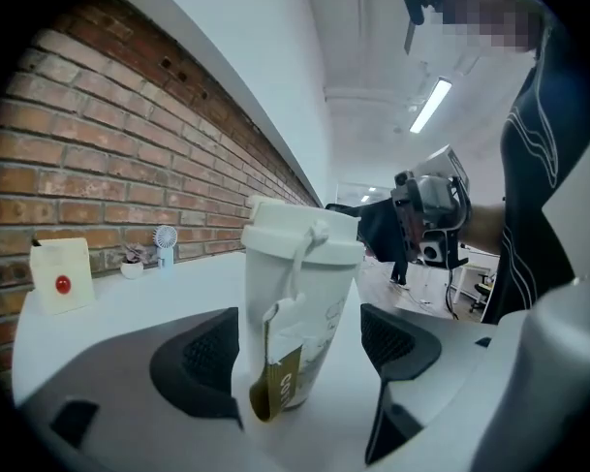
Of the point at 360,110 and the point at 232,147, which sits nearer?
the point at 232,147

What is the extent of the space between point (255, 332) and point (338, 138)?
3711 mm

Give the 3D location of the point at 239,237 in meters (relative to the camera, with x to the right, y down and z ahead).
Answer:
(-0.300, 0.010, 0.768)

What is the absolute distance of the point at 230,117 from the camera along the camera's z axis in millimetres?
513

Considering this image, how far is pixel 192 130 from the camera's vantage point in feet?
1.247

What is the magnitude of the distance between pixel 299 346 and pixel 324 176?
98.22 inches

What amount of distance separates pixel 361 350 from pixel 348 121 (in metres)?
3.305

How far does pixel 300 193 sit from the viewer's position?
1.748 m

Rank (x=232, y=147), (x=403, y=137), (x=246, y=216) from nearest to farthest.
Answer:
(x=232, y=147) → (x=246, y=216) → (x=403, y=137)

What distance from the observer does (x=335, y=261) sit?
0.198ft

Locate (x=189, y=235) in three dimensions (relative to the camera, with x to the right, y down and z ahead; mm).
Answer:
(-384, -4, 469)

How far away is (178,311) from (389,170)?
3801mm

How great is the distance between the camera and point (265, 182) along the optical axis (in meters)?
0.939

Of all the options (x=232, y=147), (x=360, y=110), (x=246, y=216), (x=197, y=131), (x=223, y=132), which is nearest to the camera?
(x=197, y=131)

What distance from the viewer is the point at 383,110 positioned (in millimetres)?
1713

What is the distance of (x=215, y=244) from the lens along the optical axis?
0.603 m

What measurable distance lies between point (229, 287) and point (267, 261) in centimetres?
35.1

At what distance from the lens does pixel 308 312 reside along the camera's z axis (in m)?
0.061

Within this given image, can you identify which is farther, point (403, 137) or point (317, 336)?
point (403, 137)

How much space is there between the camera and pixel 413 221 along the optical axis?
158 mm

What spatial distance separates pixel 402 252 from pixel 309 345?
0.189m

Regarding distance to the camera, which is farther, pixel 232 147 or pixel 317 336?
pixel 232 147

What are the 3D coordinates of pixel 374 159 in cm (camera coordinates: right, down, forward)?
(175.6, -171.7, 278.2)
